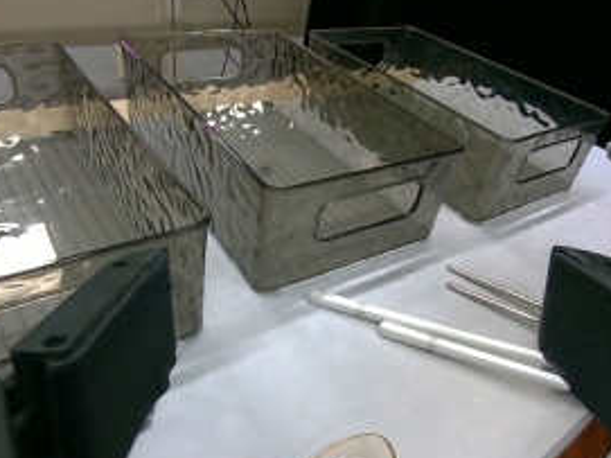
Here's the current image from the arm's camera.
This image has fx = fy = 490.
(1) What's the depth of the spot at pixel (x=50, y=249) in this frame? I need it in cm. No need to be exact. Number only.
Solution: 30
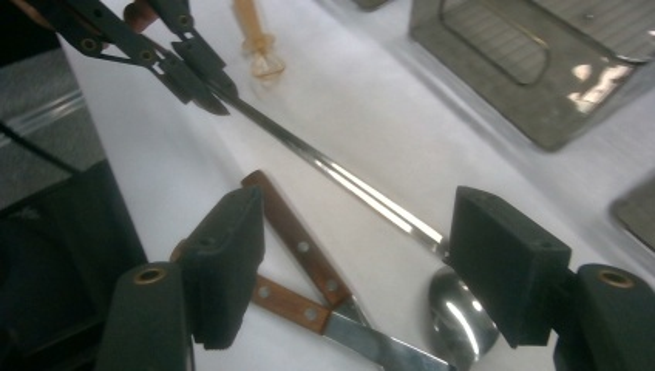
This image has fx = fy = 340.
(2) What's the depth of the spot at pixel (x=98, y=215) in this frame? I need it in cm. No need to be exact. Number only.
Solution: 28
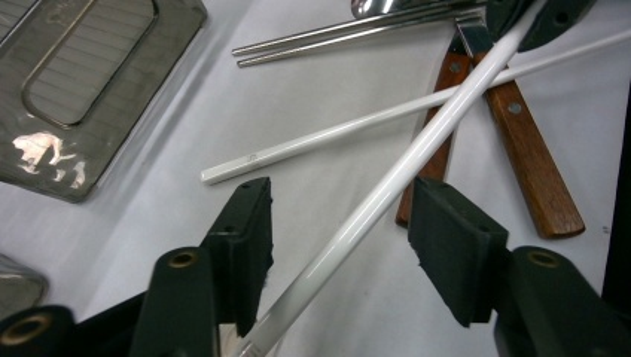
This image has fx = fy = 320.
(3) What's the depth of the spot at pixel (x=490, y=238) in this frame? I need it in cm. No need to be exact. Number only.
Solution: 7
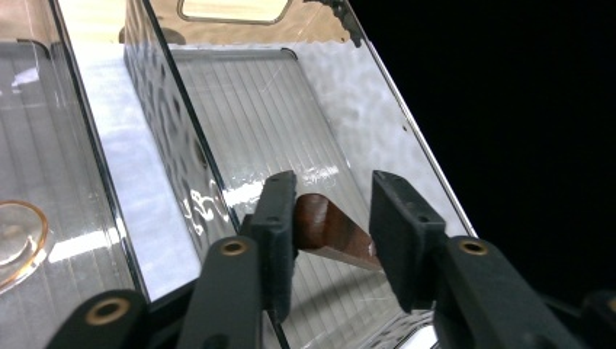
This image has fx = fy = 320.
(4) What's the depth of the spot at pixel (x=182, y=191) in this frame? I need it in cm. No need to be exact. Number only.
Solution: 18
